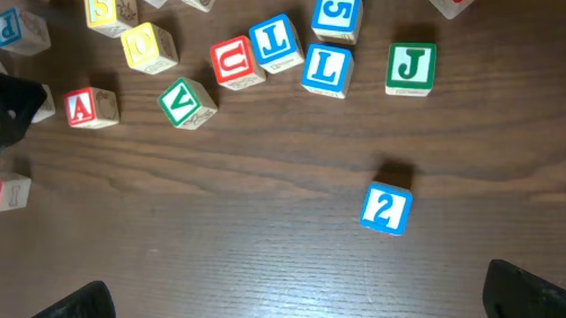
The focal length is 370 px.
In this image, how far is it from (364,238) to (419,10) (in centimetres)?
17.4

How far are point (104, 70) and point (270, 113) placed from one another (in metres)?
0.168

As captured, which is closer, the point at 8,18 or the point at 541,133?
the point at 541,133

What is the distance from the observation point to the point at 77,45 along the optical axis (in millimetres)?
351

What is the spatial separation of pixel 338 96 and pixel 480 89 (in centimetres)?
10.0

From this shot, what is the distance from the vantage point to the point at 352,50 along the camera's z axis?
0.281 metres

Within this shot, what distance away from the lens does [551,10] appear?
24.5 centimetres

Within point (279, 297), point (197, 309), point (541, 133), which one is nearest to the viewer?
point (541, 133)

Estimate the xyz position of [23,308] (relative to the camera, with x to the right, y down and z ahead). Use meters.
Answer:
(-0.270, 0.155, 0.375)

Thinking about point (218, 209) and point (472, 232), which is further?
point (218, 209)

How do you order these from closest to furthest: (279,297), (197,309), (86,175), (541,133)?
(541,133)
(279,297)
(197,309)
(86,175)

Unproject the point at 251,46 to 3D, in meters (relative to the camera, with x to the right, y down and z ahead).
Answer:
(-0.023, -0.083, 0.274)

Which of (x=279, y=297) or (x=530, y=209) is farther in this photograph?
(x=279, y=297)

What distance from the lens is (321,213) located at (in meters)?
0.289

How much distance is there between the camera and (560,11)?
0.798 feet

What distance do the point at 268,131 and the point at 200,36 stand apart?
10.2cm

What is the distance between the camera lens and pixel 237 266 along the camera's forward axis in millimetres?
309

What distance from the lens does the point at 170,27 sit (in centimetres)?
32.3

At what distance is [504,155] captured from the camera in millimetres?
253

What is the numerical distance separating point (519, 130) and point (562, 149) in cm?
2.9

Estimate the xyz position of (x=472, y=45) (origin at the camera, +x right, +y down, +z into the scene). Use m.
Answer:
(0.135, -0.080, 0.258)

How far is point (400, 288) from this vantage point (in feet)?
0.895

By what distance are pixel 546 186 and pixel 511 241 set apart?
0.146 feet
